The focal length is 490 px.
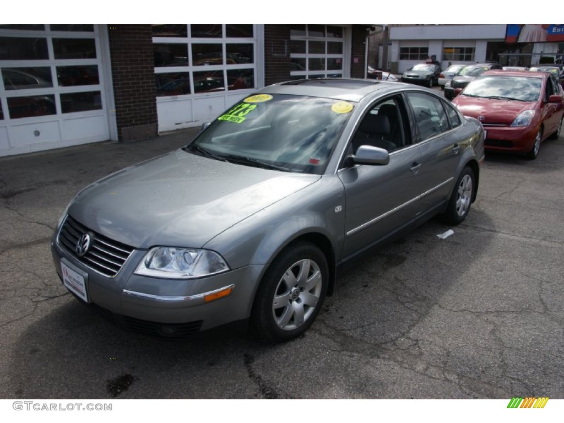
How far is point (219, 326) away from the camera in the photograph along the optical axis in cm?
279

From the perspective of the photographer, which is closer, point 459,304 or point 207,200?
point 207,200

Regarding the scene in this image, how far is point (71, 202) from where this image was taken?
343 centimetres

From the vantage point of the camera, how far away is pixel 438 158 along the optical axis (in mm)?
4621

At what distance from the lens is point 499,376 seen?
2.93m

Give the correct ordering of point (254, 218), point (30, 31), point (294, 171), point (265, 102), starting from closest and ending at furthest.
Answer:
point (254, 218) < point (294, 171) < point (265, 102) < point (30, 31)

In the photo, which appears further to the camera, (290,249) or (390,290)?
(390,290)

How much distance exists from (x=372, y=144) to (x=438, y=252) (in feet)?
4.70

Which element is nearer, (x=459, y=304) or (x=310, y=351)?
(x=310, y=351)

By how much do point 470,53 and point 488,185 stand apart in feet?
129

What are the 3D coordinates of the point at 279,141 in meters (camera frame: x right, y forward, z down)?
(-0.02, 3.79, -0.54)

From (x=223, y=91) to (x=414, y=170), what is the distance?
8027 millimetres

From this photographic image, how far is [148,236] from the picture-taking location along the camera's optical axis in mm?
2768

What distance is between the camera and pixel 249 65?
1198 cm

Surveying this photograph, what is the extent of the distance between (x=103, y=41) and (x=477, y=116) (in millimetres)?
6848

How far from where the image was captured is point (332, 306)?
3.72 meters

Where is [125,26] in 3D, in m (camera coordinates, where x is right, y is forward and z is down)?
(-2.87, 8.94, -3.40)

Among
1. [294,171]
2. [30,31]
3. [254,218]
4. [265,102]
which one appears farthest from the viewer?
[30,31]

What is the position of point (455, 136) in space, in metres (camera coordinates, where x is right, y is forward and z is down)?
(1.79, 5.01, -0.77)

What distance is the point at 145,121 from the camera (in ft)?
31.8

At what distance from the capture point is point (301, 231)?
307cm

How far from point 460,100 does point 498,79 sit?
3.71ft

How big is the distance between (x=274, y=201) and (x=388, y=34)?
5042 centimetres
